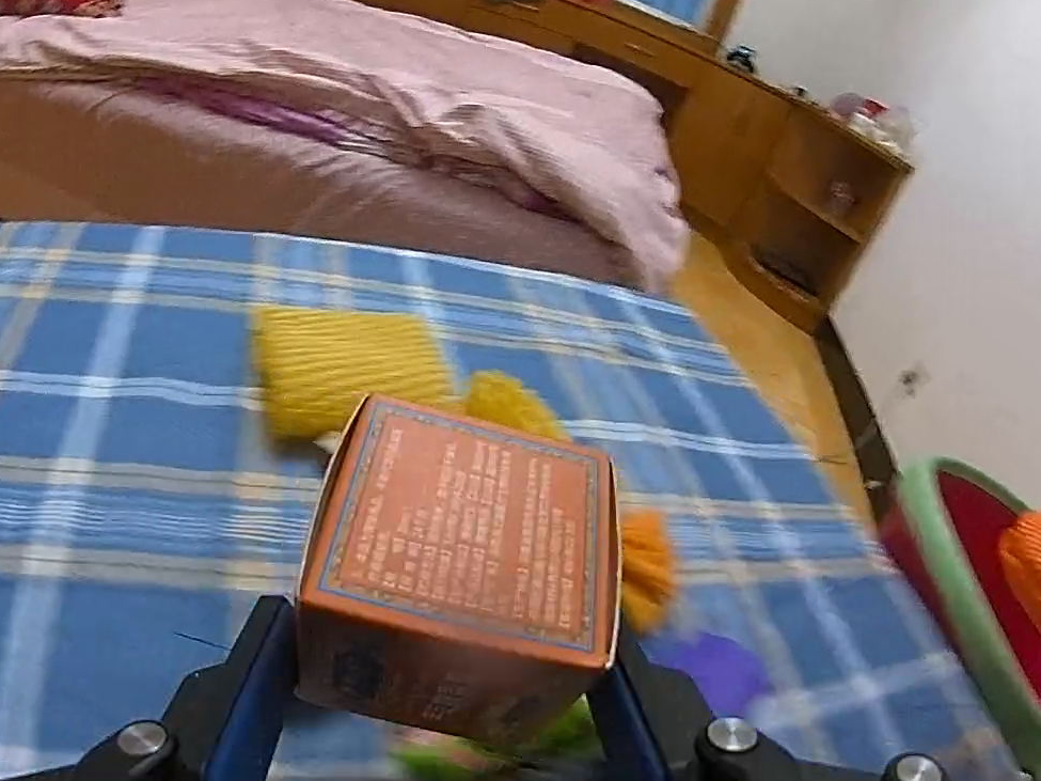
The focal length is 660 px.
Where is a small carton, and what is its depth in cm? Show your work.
Location: (462, 553)
Edge pixels: (309, 541), (617, 611)
Span in pixels = √((617 - 309)² + (611 - 541)²) = 316 px
Actual span ≈ 4.8 cm
Depth = focal length × actual span / span in pixels = 660 × 4.8 / 316 = 10.0 cm
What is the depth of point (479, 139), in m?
0.784
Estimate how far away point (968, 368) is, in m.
1.221
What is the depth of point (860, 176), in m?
2.087
